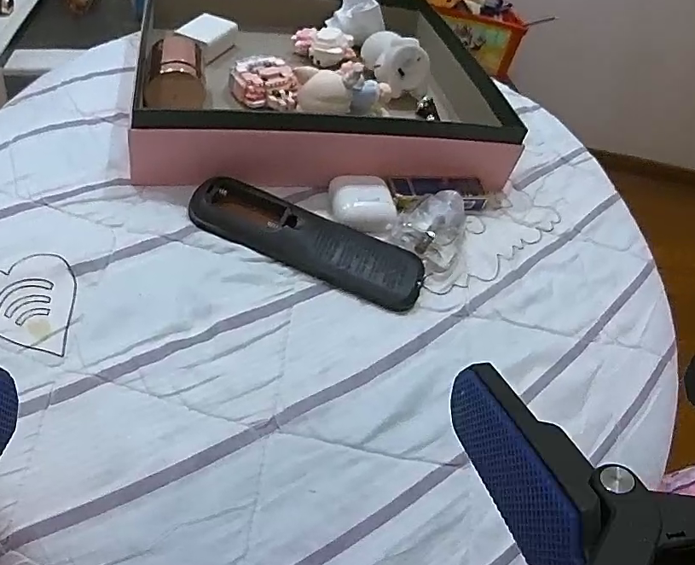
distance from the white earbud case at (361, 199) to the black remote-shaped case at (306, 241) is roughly 0.05 m
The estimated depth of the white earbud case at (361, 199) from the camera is 0.34 m.
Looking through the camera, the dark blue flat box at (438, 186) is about 0.37 m away.
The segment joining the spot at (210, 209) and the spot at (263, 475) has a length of 0.16 m.
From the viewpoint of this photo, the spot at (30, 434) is 0.21 m away.
